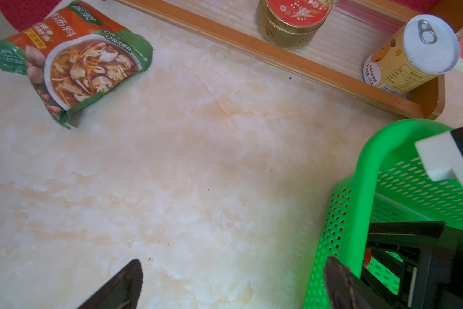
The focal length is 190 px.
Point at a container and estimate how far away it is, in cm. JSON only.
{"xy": [289, 21], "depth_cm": 24.0}
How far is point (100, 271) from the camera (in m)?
0.186
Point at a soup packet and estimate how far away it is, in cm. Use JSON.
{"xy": [76, 53], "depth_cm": 21.7}
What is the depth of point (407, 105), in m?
0.253
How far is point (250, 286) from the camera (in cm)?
20.0
